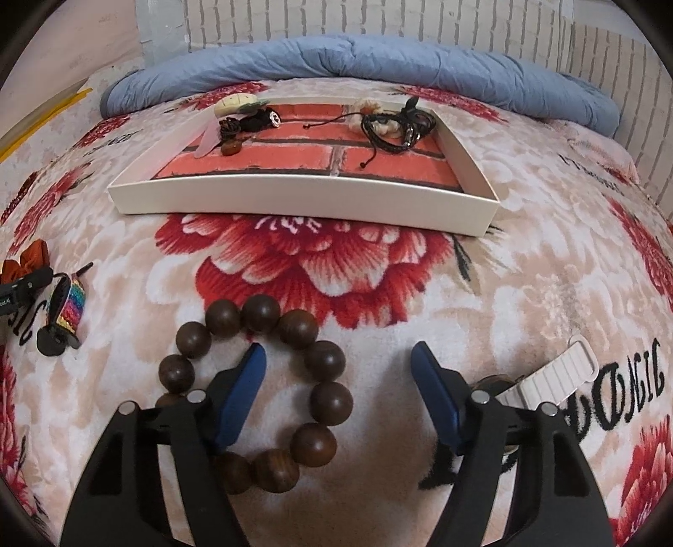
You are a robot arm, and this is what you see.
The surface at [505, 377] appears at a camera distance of 10 centimetres.
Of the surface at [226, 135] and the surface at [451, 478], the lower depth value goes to the surface at [451, 478].
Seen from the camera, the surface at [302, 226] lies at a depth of 18 centimetres.
